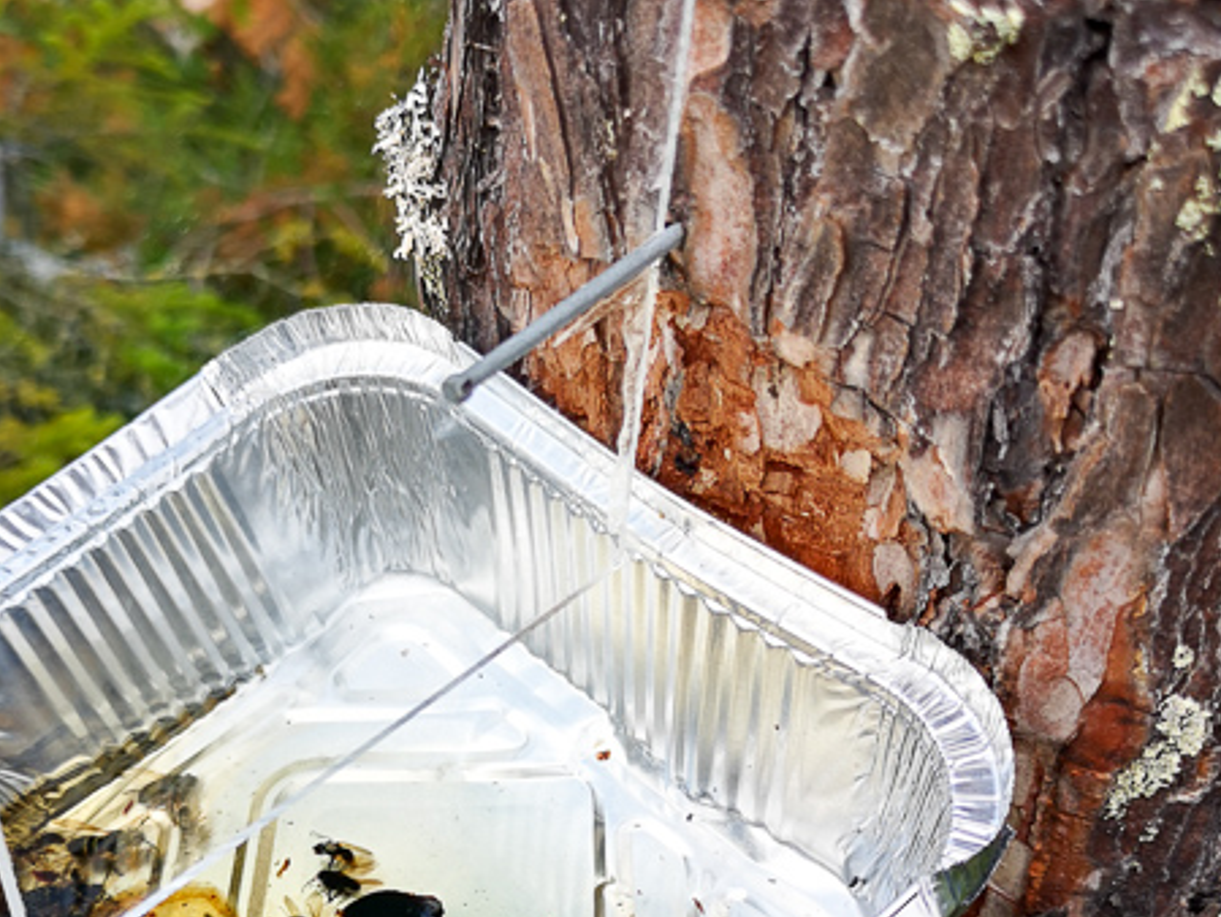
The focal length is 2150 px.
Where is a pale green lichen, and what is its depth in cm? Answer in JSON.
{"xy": [416, 185], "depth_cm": 40.6}
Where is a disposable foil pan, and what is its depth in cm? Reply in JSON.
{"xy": [522, 796], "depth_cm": 44.7}
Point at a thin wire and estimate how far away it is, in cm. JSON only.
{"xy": [310, 785], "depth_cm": 43.0}
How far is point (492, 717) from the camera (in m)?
0.46
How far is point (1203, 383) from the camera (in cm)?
31.2
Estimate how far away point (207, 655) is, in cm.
45.6
